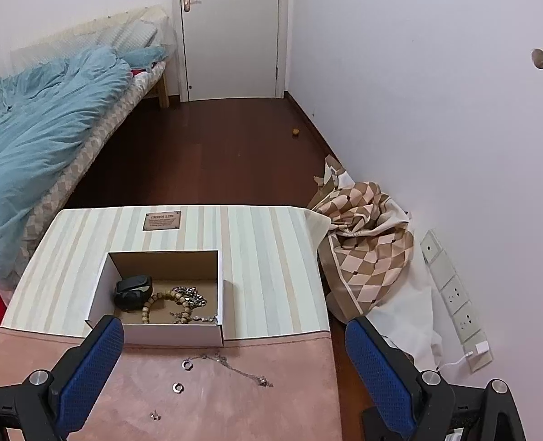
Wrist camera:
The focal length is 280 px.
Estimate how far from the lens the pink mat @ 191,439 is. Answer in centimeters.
25.2 centimeters
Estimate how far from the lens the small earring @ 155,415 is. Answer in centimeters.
26.6 centimeters
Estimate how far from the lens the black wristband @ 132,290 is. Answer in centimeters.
35.4 centimeters
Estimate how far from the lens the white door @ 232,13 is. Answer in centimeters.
181.9 centimeters
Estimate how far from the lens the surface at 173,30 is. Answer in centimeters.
177.8 centimeters
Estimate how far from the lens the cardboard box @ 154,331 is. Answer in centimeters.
30.6 centimeters
